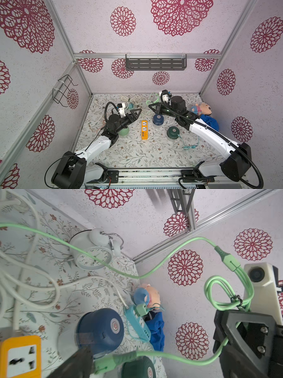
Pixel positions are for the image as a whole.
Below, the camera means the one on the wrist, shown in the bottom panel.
Compared with the fingertips, the white alarm clock at (94, 252) sits off to the side by 17 cm to the left.
